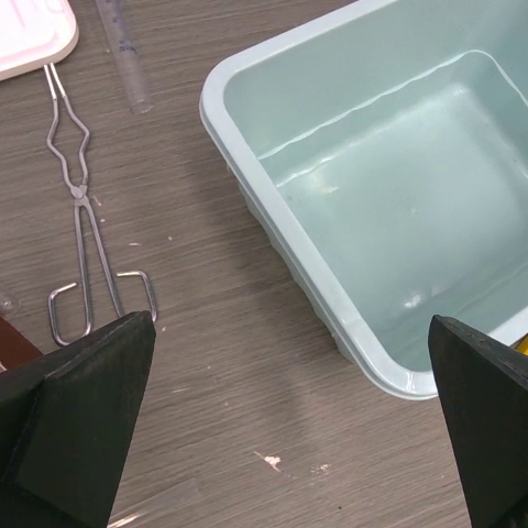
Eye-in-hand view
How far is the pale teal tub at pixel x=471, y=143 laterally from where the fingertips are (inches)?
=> right 6.4
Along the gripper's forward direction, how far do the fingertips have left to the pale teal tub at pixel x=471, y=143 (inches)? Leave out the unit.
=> 11.1
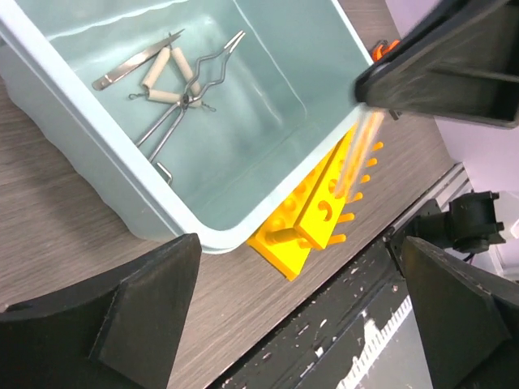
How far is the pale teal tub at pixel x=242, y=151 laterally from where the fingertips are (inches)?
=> left 2.8
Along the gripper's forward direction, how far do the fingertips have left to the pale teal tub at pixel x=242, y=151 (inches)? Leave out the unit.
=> 8.8
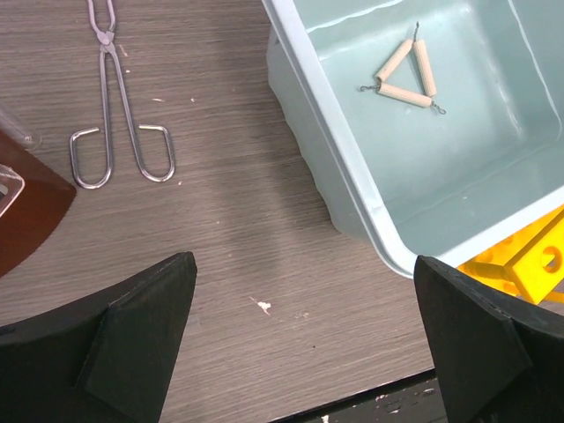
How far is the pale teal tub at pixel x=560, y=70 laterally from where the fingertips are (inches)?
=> right 9.4
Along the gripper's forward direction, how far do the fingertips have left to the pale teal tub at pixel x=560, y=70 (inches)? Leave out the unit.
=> 9.7
